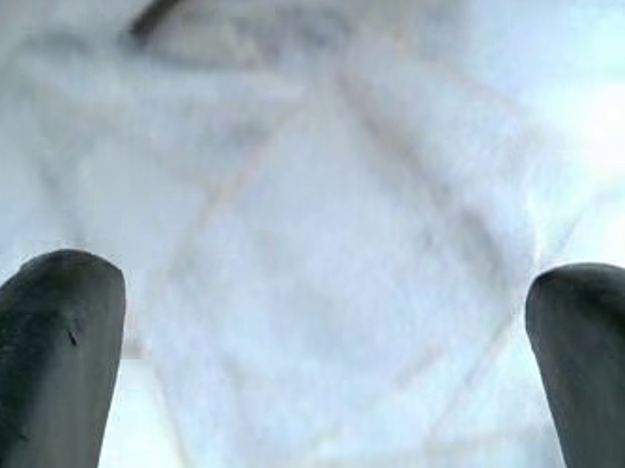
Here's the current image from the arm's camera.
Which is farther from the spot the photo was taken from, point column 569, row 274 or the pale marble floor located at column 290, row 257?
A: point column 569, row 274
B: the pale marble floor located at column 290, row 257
B
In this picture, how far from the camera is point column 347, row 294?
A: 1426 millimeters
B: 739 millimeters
B
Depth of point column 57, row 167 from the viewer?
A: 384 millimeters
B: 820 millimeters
B
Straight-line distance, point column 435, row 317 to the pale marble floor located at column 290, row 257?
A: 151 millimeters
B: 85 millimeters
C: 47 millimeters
A
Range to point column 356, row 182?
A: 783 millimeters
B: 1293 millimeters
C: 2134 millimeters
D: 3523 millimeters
A
